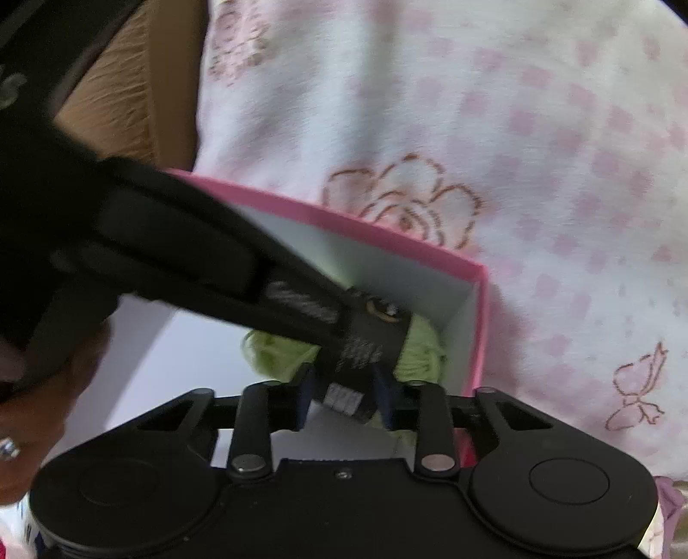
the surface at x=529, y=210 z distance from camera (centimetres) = 15.2
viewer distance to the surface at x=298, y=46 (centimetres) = 14.5
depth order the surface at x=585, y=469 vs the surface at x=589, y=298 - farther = surface at x=589, y=298
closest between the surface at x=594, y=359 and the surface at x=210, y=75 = surface at x=594, y=359
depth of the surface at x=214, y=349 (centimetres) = 23.4
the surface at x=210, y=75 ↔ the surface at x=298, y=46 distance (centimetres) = 9.3
